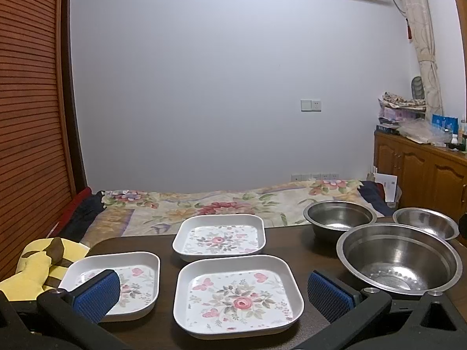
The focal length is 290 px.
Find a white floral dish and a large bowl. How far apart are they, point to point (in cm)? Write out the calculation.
White floral dish: at (236, 296), depth ≈ 35.7 cm
Large bowl: at (336, 214), depth ≈ 52.0 cm
Offset across the image ≈ 22.1 cm
Depth offset = 52.0 − 35.7 = 16.3 cm
Straight-line distance = √(offset across the image² + depth offset²) = √(22.1² + 16.3²) = 27.5 cm
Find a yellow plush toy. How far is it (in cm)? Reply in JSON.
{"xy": [44, 261], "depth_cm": 56.2}
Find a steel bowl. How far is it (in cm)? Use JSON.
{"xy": [400, 259], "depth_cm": 36.6}
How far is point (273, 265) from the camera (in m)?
0.40
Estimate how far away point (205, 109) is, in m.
2.13
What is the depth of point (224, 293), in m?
0.36
